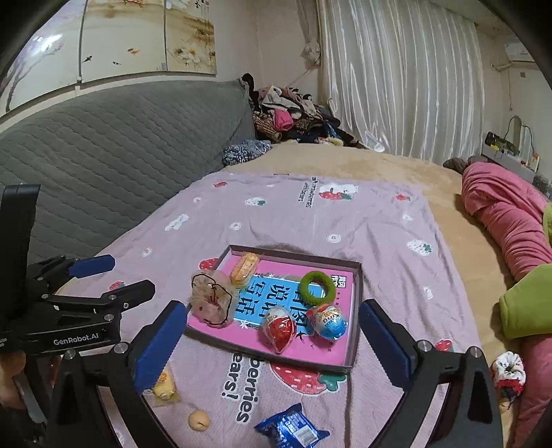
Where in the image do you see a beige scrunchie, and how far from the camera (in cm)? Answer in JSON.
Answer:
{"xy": [210, 303], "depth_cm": 36.3}

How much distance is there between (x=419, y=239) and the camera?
1.577 feet

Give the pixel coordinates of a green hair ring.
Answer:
(317, 287)

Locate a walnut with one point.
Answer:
[199, 419]

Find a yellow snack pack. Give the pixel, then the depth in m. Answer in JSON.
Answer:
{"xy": [163, 382], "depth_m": 0.234}

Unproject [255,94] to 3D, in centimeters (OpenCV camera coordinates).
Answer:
(-18.2, -139.5, 166.3)

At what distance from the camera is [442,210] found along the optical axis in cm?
61.6

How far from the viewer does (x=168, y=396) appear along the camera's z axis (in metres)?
0.221

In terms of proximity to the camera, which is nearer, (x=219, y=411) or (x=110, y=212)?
(x=219, y=411)

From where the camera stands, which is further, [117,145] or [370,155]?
[370,155]

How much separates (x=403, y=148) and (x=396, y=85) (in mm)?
754

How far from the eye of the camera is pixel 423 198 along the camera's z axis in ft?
2.187

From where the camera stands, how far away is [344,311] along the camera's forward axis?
1.170 ft

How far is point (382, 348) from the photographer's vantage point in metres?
0.080

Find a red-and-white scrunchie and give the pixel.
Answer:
(508, 370)

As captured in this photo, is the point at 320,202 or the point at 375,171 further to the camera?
the point at 375,171

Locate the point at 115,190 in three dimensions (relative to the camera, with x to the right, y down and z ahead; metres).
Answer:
(-0.589, -0.189, 0.610)

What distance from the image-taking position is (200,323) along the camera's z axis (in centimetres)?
35.8

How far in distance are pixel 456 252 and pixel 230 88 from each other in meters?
1.697

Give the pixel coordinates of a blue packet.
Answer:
(289, 428)

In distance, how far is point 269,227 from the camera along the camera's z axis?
571 millimetres

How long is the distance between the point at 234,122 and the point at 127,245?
3.718 feet

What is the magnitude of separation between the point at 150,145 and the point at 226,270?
69.7cm
